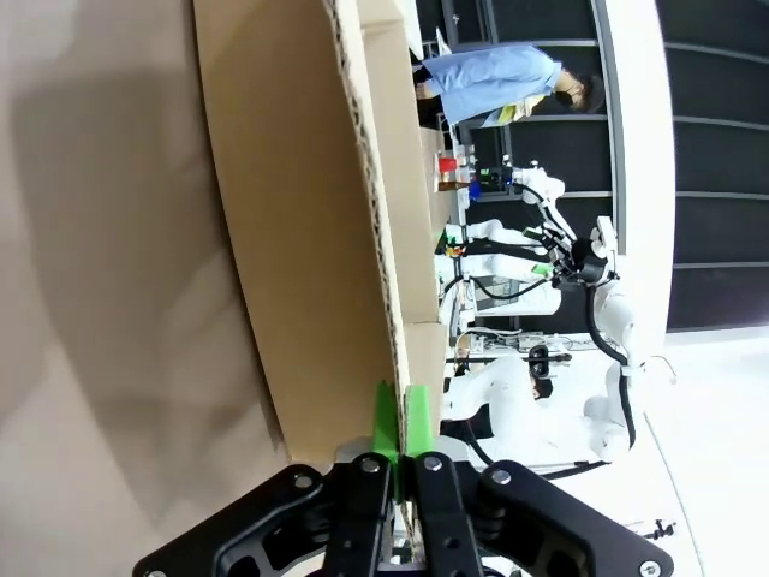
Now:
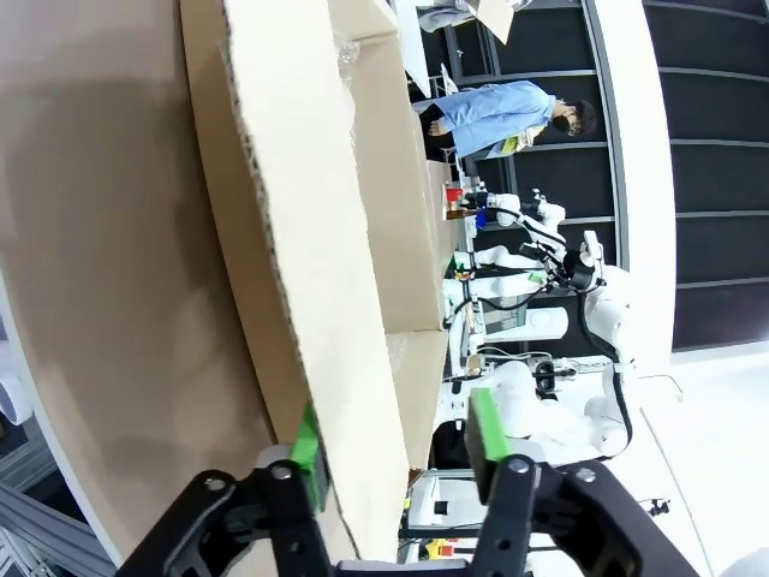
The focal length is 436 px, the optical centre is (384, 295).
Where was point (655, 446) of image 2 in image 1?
[648, 430]
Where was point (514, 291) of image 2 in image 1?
[510, 273]
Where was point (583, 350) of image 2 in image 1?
[575, 326]
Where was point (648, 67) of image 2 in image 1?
[653, 40]
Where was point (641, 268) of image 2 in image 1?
[638, 246]
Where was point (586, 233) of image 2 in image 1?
[600, 220]
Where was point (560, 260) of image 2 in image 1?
[568, 248]
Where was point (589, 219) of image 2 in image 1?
[586, 193]
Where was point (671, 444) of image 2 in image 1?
[664, 428]
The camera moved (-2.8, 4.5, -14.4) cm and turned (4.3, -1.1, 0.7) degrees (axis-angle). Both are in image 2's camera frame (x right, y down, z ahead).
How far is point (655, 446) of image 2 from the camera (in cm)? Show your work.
Same point in image 1: (648, 430)
Lens distortion: too large to triangulate
Depth by eye: about 354.8 cm
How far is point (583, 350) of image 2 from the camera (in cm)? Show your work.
Same point in image 1: (575, 326)
Lens distortion: too large to triangulate
Depth by eye: about 532.1 cm
